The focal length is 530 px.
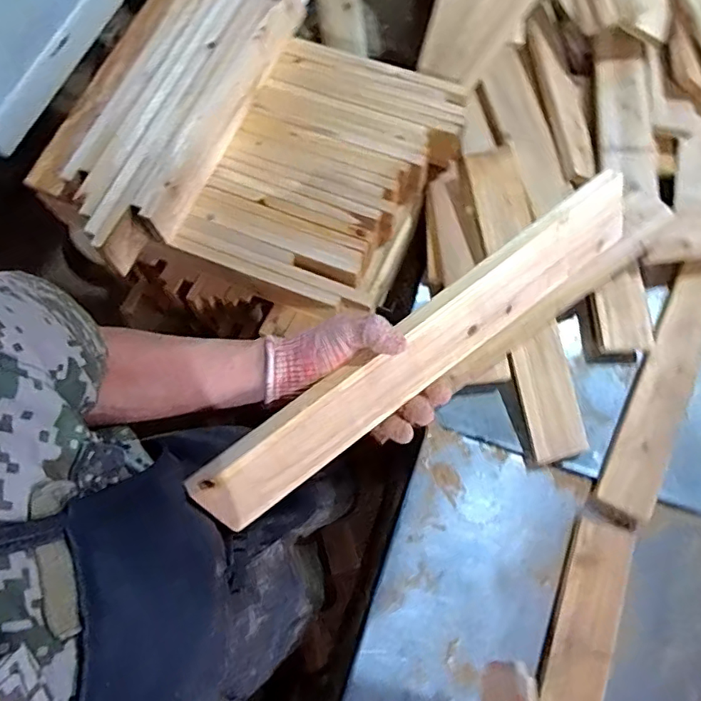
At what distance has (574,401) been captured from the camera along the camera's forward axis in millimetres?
805

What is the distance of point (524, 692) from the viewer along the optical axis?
409 mm

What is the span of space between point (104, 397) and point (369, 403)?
9.08 inches

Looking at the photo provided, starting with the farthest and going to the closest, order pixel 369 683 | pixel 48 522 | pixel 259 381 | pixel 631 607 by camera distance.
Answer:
pixel 631 607, pixel 369 683, pixel 259 381, pixel 48 522

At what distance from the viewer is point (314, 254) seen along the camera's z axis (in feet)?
2.517

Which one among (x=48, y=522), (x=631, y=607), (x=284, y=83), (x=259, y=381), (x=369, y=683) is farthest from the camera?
(x=284, y=83)

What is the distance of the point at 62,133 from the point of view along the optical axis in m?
0.824

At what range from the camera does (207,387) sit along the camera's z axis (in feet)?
1.531

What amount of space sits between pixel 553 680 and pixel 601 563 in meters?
0.167

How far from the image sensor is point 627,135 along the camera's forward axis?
2.987 feet

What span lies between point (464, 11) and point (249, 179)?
47.5cm

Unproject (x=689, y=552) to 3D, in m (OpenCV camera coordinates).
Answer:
(0.496, 0.296, 0.782)

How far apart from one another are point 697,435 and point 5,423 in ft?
2.956

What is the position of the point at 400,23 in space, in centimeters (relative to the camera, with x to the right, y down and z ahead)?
(10.0, -65.4, 107.8)

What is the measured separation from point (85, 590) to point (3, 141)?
74.4cm

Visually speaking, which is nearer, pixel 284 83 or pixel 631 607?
pixel 631 607

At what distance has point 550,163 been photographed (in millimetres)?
910

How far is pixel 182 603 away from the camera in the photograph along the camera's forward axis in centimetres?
32.7

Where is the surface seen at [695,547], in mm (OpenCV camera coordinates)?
(504, 288, 780)

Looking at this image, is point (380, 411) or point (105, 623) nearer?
point (105, 623)

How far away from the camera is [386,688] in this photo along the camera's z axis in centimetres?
72.0

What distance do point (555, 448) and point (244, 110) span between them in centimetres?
70.2

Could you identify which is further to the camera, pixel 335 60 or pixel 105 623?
pixel 335 60
